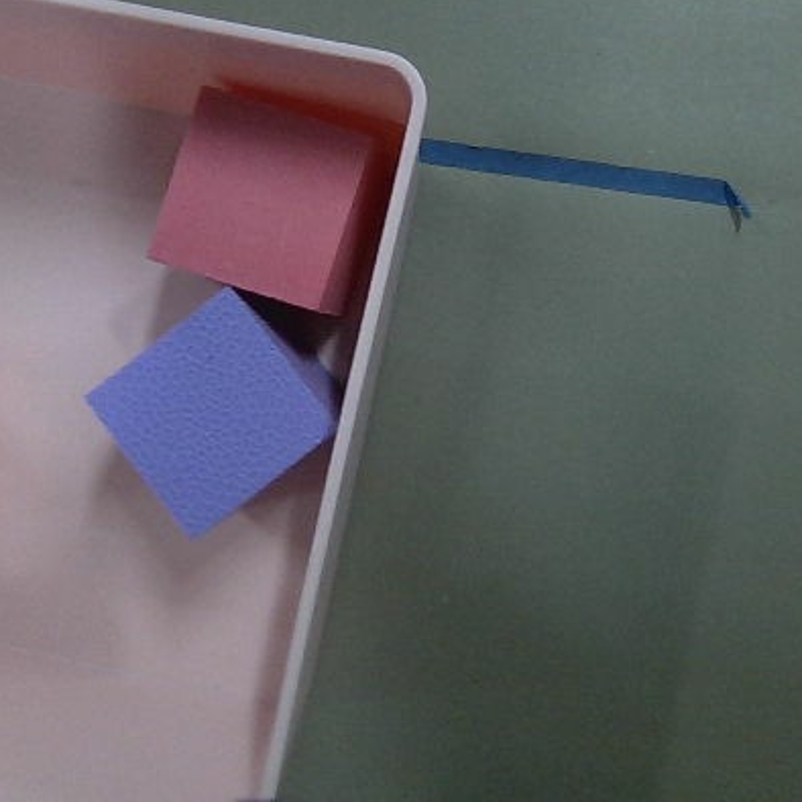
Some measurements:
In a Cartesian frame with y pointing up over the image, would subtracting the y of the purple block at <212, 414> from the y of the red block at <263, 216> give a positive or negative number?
positive
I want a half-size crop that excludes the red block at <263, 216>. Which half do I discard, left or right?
left
